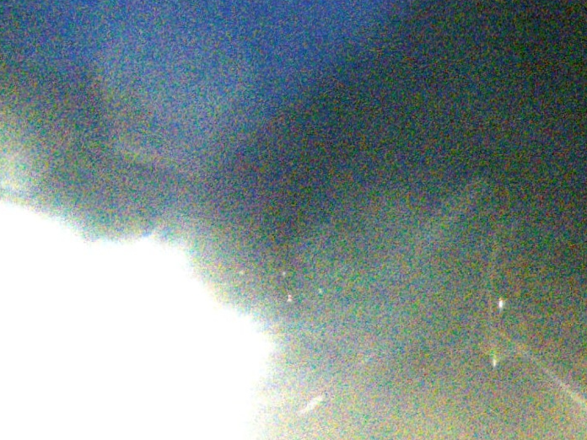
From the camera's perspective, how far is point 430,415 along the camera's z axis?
53.2 feet

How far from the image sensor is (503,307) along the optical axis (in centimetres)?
5742

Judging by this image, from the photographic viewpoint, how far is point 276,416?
16.1 meters

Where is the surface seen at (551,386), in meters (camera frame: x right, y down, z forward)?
(3.90, 2.41, 20.37)

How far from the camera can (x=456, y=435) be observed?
1380 centimetres

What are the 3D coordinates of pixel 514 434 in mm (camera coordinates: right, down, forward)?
(2285, 2132, 13959)

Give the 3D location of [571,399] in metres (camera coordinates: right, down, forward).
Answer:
(3.85, 2.38, 18.57)

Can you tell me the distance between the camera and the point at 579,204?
210 ft

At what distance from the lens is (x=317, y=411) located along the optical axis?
1710cm

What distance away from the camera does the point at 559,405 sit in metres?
17.2

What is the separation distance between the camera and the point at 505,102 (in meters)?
54.0

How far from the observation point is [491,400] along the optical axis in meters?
18.5
